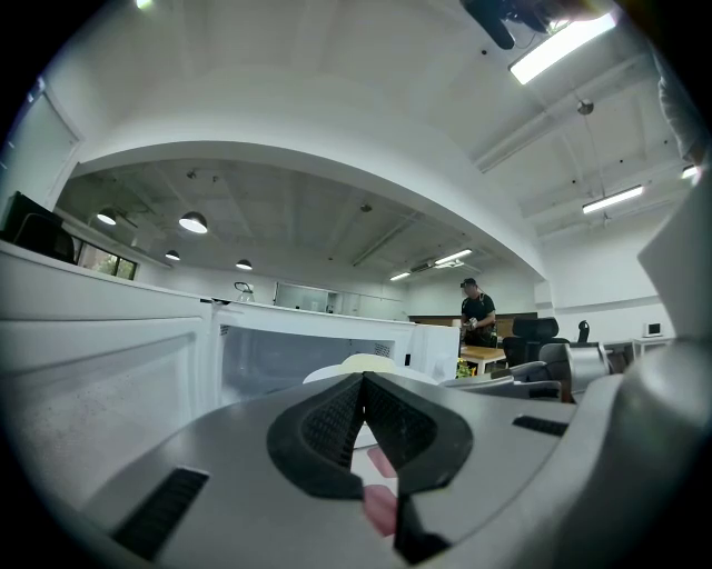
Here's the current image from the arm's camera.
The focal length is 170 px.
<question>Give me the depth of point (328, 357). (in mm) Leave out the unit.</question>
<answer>478</answer>
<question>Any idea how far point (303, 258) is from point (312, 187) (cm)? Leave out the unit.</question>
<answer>297.5</answer>
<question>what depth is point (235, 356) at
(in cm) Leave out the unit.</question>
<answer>32.9</answer>
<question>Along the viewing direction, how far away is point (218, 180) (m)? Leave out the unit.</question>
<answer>2.455</answer>
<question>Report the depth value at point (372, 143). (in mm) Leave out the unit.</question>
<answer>1299</answer>
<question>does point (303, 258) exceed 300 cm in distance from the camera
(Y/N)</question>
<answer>Y</answer>
